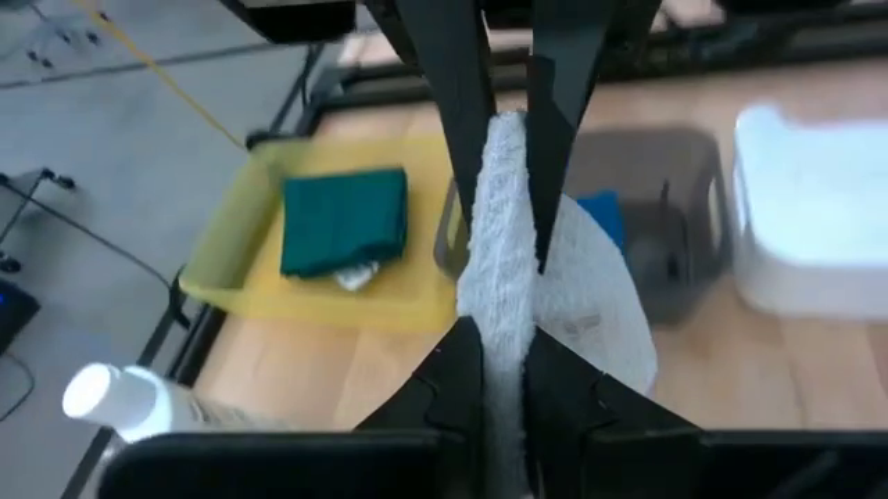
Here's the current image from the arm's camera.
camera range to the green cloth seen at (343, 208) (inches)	16.0
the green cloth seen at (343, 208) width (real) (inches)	4.6
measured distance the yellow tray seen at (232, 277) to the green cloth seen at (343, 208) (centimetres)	13.3
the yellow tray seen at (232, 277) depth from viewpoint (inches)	17.0
